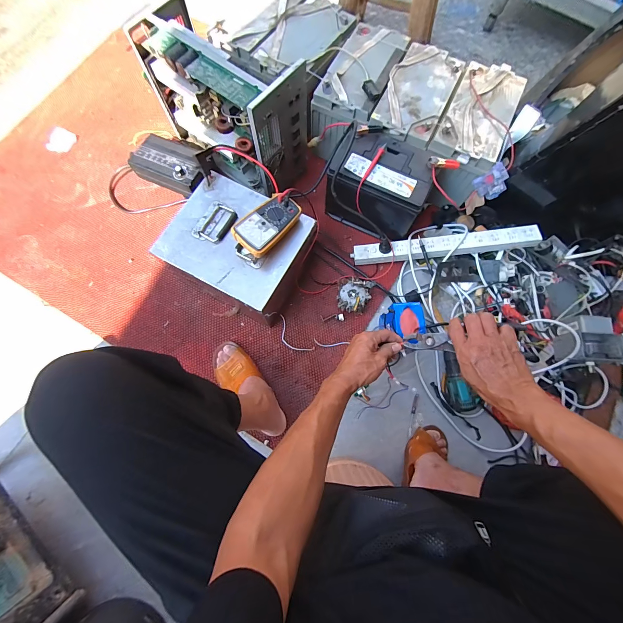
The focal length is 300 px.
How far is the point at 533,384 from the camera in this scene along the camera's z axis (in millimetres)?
428

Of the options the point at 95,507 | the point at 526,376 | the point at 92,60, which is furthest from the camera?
the point at 92,60

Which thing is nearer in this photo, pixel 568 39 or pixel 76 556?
pixel 76 556

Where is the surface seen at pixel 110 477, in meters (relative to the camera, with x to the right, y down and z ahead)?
(-0.212, 0.175, 0.312)

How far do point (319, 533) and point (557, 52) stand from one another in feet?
5.825

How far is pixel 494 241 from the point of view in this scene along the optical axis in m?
0.795

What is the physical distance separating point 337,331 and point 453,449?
42.0 centimetres

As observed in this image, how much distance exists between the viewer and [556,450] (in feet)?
1.206

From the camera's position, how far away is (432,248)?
0.813 meters

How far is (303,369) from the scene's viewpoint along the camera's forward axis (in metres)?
0.795

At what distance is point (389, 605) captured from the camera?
0.881ft

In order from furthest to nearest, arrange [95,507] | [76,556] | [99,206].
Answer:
[99,206]
[76,556]
[95,507]

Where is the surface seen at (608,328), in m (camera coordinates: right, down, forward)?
(0.652, 0.037, 0.650)

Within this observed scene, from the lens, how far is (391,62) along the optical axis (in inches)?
31.94

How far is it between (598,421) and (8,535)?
4.372 feet

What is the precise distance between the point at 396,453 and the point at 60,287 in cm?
102.0

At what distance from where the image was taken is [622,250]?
2.406 ft

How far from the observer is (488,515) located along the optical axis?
42.2cm

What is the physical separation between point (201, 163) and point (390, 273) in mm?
573

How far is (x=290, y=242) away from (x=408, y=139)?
0.409m

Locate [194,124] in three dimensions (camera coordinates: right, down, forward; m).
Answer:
(-0.336, -0.537, 0.851)

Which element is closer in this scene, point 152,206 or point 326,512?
point 326,512

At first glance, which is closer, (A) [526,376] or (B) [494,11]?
(A) [526,376]
